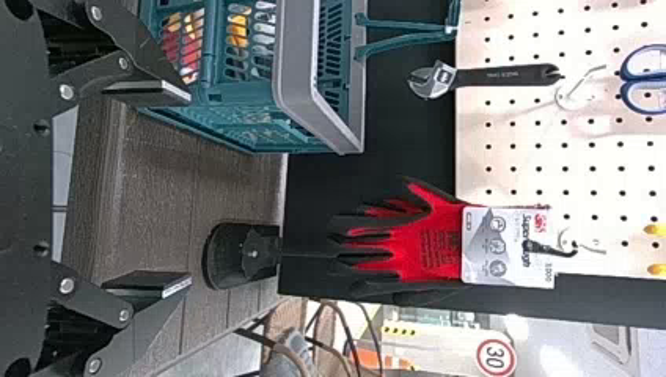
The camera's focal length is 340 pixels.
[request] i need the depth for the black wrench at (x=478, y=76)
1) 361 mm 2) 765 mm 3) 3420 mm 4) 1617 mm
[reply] 1)
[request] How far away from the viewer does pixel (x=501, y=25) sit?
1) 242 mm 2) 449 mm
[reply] 2)
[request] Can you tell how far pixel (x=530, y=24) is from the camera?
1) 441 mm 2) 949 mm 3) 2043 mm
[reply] 1)
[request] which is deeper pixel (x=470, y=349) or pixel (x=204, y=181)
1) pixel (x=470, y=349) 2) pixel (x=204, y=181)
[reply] 1)
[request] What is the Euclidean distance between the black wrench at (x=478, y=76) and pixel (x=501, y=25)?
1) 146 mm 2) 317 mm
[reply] 1)
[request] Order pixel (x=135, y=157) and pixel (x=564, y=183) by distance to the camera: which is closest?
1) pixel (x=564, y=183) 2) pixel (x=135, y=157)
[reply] 2)
